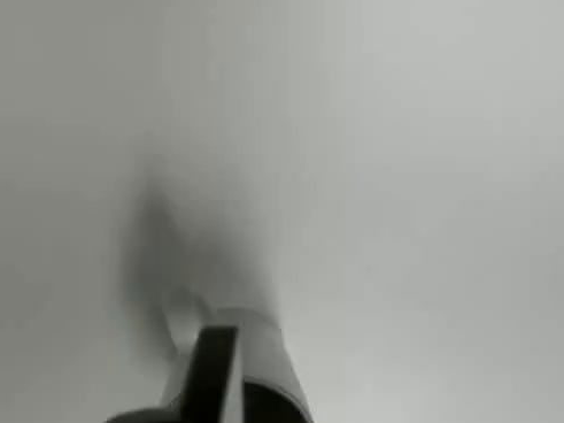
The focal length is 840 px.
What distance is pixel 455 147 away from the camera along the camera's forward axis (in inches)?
19.91

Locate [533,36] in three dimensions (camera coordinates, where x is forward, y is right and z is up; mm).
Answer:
(493, 147, 102)

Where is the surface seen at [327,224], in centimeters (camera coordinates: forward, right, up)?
(51.2, 2.8, -0.8)

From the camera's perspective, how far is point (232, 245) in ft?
1.68

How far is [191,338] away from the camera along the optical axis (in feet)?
1.71

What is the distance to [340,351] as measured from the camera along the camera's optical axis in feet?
1.75

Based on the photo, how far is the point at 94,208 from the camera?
499mm

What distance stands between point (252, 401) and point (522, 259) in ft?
0.63

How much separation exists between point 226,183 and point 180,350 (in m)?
0.11

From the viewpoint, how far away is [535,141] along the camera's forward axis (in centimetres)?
50.8

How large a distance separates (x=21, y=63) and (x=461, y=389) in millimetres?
335

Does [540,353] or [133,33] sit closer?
[133,33]

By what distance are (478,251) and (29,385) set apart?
29.1 cm

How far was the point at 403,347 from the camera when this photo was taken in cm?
53.5

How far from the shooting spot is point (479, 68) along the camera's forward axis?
49.5 cm

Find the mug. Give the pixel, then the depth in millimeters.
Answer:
(265, 353), 459 millimeters

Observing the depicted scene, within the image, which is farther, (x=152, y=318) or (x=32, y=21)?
(x=152, y=318)

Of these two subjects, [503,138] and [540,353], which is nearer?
[503,138]
